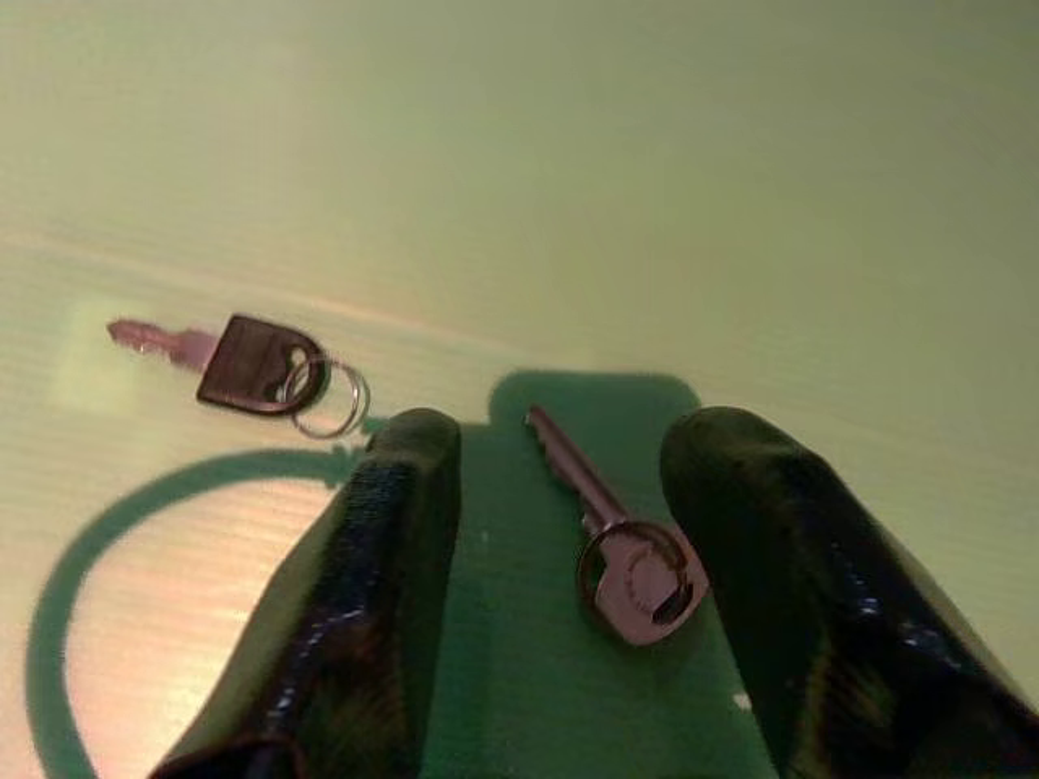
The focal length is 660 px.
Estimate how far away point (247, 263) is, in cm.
14.5
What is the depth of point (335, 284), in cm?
14.7
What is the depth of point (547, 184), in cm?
16.4
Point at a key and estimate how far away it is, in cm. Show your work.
Location: (247, 365)
Edge pixels: (109, 332), (326, 382)
Size in the image = √((326 − 109)² + (382 − 332)²) = 223 px
True size ≈ 4.5 cm
Distance from the camera = focal length × true size ÷ size in the image = 660 × 4.5 ÷ 223 = 13.3 cm
